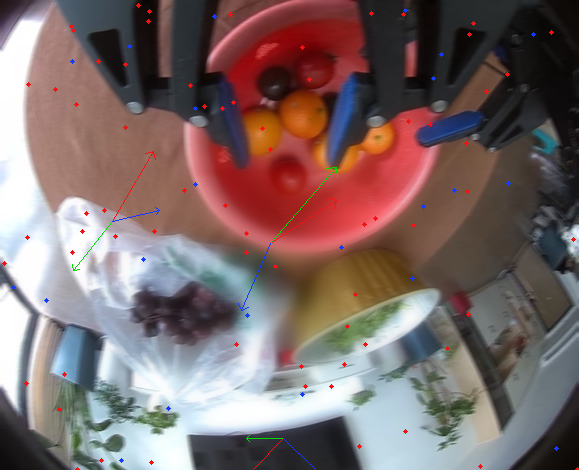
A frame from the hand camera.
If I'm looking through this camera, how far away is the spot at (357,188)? 21.0 centimetres
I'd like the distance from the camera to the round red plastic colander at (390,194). 19.0 centimetres
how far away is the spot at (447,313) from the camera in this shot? 214.7 centimetres
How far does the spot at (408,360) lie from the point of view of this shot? 161.7 centimetres
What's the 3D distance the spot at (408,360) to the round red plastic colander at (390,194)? 229.2 centimetres
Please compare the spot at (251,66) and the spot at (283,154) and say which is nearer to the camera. The spot at (251,66)
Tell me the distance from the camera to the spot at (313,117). 14.5 centimetres
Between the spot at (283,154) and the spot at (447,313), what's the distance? 312.6 centimetres
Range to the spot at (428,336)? 178.8 centimetres
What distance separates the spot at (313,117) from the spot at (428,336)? 258.6 centimetres
